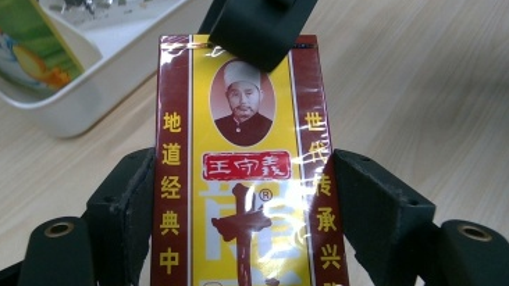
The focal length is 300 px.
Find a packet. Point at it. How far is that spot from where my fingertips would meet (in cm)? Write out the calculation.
Where the fingertips would meet: at (244, 171), depth ≈ 11.4 cm
Packet: at (248, 251), depth ≈ 7.7 cm
Ahead = object depth - fingertip depth = 7.7 - 11.4 = -3.7 cm
Right of the fingertips ≈ -0.2 cm
Down from the fingertips ≈ 1.8 cm
Distance = sqrt(ahead^2 + right^2 + down^2) = sqrt((-3.7)^2 + (-0.2)^2 + 1.8^2) = 4.1 cm
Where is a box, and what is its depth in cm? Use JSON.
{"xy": [125, 52], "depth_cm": 20.7}
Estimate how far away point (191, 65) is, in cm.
9.5
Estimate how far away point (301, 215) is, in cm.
8.1
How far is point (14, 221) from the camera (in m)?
0.201
